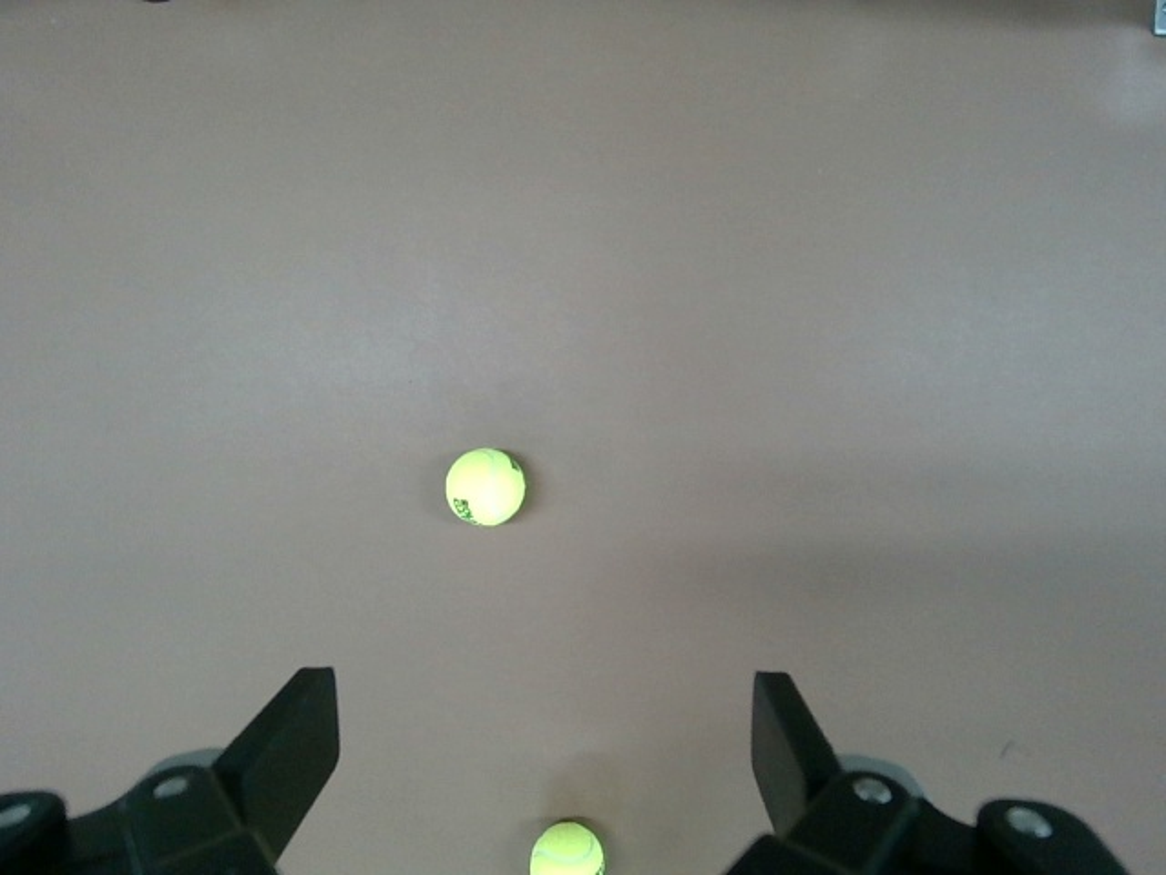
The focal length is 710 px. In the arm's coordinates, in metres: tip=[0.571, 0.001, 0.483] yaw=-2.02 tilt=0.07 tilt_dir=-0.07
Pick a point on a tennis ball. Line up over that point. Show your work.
Tennis ball: at (483, 483)
Going straight down, the gripper lands at: (592, 500)
Offset right in the image ≈ -0.089 m
Offset up in the image ≈ 0.021 m
Image right, in the arm's axes = (cos(yaw), sin(yaw)) = (cos(-2.02), sin(-2.02)) = (-0.434, -0.901)
Image up, in the arm's axes = (-sin(yaw), cos(yaw)) = (0.901, -0.434)
Move = offset right × image right + offset up × image up = -0.089 × (-0.434, -0.901) + 0.021 × (0.901, -0.434) = (0.058, 0.071) m
New position = tip + move = (0.571, 0.001) + (0.058, 0.071) = (0.629, 0.072) m
Distance to move = √(0.058² + 0.071²) = 0.092 m
Lined up already (within 0.02 m)? 0.092 ≥ 0.02, so no
